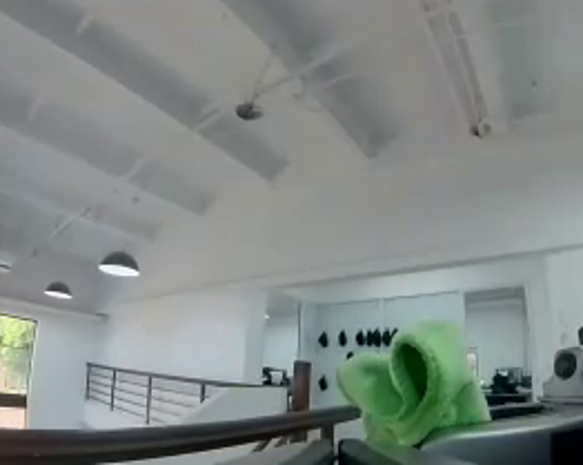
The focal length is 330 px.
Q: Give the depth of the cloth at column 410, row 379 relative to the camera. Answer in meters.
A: 0.14 metres
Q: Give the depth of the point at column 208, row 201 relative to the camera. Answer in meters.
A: 4.91 metres
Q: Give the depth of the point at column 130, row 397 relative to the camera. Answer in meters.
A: 4.85 metres
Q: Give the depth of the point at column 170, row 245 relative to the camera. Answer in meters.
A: 5.16 metres
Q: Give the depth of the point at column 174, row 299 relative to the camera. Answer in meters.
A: 5.02 metres
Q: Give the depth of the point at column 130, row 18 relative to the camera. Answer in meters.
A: 2.49 metres
